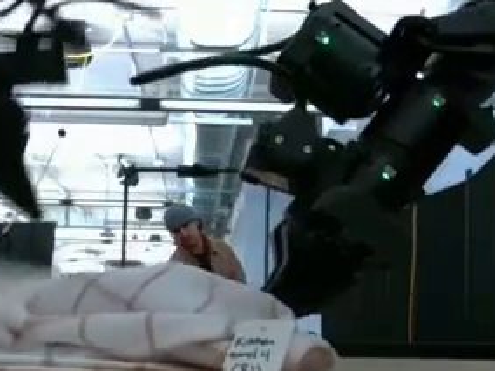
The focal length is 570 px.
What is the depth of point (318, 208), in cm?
29.8
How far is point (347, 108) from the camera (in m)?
0.399
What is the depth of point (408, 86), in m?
0.377
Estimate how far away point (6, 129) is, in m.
0.367
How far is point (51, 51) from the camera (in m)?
0.427
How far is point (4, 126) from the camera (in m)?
0.366
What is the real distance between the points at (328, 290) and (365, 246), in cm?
7.1
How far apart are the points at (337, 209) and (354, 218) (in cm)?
1.0
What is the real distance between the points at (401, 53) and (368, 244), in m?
0.169
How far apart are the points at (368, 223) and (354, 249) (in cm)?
5.5
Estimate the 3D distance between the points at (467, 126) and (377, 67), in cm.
7.3
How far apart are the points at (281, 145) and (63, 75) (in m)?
0.192
